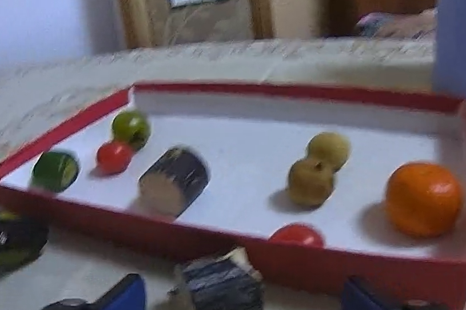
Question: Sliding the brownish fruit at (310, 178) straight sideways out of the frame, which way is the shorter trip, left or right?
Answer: Right.

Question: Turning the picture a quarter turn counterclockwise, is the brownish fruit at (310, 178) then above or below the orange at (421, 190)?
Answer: Below.

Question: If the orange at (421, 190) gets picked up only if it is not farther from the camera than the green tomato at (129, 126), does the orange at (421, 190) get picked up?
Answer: Yes.

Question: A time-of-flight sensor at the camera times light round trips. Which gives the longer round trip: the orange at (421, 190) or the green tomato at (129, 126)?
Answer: The green tomato.

